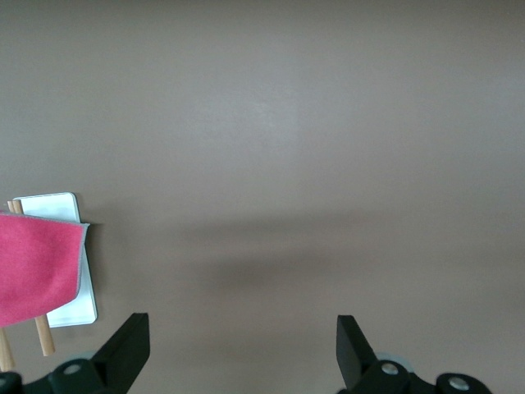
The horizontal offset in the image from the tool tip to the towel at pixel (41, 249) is 13 inches to the left.
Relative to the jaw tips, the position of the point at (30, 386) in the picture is lower.
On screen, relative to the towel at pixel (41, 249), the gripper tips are lower.
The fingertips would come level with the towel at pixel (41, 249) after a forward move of 12 inches.
